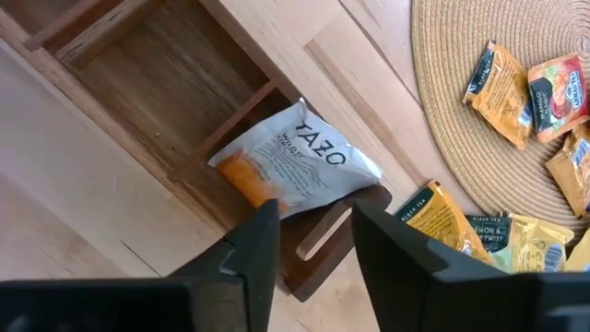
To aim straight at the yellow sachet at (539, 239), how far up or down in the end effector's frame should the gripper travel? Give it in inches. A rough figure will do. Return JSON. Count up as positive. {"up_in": -4}
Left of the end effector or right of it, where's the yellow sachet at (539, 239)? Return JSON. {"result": "right"}
